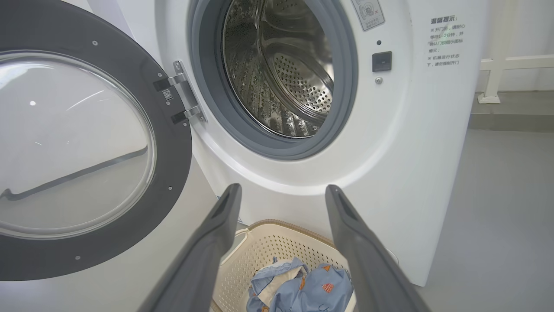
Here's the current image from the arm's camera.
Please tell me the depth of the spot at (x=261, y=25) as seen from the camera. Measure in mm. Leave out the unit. 670
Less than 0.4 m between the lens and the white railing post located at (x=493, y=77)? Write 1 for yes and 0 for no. 0
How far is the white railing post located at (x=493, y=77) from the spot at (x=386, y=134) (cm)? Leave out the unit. 97.6
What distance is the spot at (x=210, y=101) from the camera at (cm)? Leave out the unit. 47.8
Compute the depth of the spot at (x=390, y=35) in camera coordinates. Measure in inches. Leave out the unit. 9.6
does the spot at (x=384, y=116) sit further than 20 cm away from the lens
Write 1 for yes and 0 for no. 1
